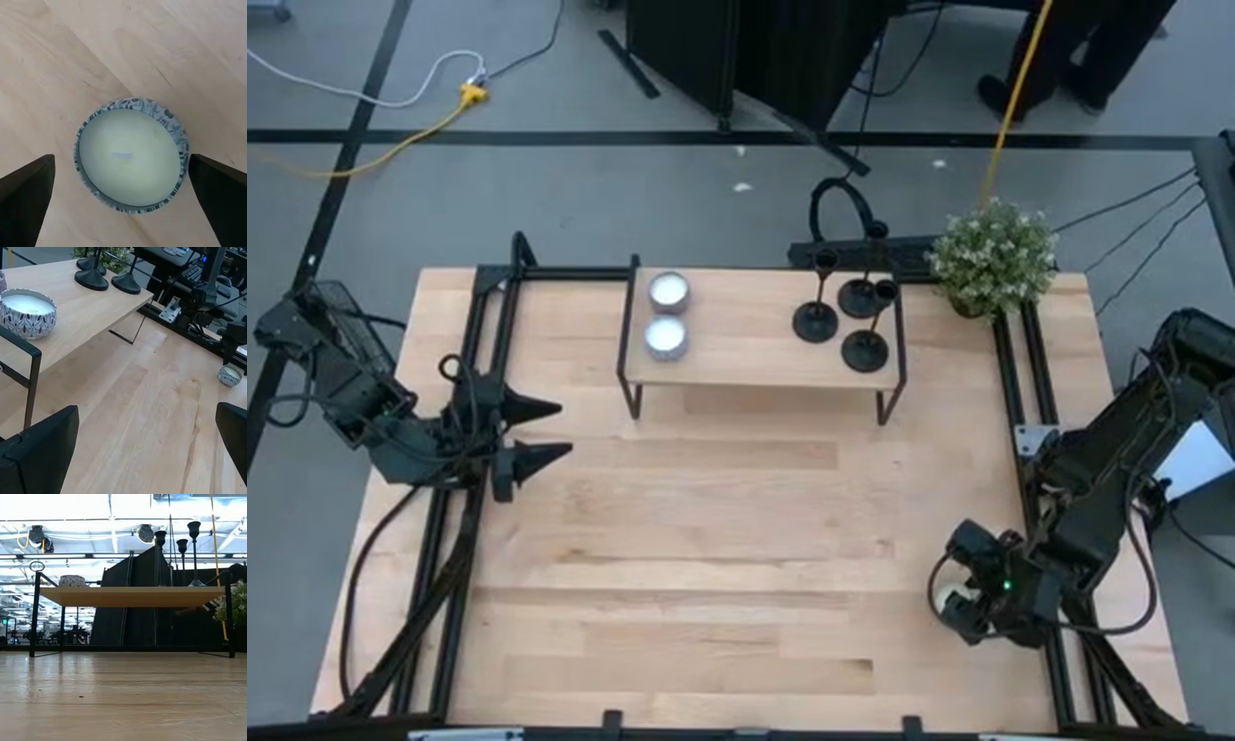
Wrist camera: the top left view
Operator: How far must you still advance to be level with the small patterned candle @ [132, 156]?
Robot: 8 millimetres.
